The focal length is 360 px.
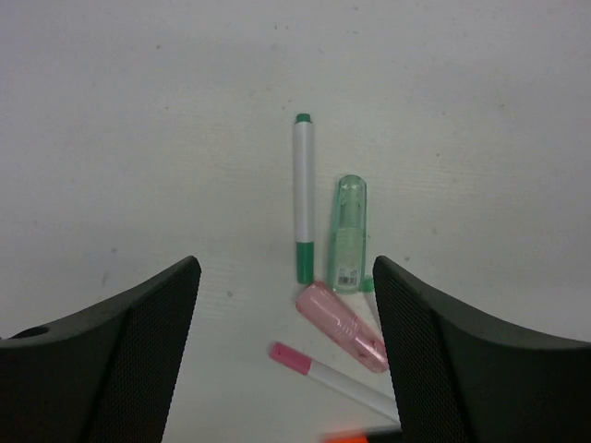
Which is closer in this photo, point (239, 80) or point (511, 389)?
point (511, 389)

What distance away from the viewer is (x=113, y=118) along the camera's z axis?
26.2 centimetres

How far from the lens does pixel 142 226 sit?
26.5cm

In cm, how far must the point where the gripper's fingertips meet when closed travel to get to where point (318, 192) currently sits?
12.9

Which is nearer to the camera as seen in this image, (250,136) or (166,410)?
(166,410)

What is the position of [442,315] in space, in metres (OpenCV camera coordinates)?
(0.034, 0.022, 0.085)

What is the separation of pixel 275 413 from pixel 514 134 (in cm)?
27.7

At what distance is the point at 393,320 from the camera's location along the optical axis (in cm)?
11.4

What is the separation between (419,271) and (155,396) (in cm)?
20.9

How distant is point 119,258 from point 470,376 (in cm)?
26.2

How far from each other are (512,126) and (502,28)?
7.3cm

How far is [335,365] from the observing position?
0.271 m

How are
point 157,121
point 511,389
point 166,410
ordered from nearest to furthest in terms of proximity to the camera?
point 511,389 → point 166,410 → point 157,121

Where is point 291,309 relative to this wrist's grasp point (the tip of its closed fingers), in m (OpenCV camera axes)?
(0.001, 0.039, 0.121)

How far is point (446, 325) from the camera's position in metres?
0.078

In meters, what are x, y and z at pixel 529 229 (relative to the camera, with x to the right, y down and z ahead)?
(0.173, 0.004, 0.270)

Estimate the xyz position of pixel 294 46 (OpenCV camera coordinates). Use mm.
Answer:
(-5, -130, 263)

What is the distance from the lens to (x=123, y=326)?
0.091 meters

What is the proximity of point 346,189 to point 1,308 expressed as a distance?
10.69 inches

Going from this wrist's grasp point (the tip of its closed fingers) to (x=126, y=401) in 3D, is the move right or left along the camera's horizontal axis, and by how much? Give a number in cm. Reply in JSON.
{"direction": "left", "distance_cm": 3.7}

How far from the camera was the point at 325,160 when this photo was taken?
26.5cm

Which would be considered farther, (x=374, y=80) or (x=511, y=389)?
(x=374, y=80)

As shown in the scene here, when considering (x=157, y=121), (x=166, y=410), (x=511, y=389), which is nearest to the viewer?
(x=511, y=389)

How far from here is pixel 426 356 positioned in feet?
0.273

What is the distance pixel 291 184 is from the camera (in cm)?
26.6

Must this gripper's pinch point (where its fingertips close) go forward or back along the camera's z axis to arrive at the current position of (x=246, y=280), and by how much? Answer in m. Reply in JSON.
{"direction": "forward", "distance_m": 0.119}
